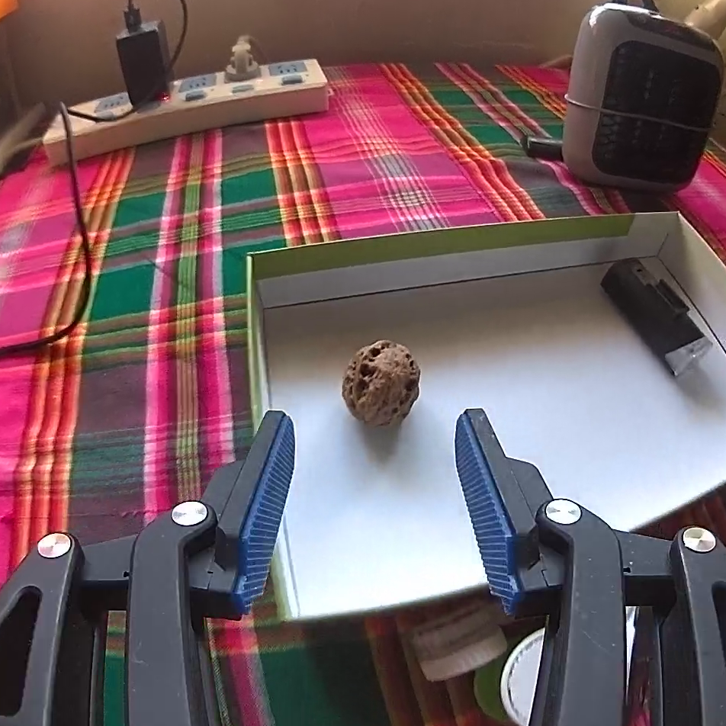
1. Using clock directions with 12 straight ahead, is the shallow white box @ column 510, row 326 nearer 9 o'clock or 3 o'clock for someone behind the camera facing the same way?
3 o'clock
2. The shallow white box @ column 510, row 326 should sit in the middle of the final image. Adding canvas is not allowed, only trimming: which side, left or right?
left
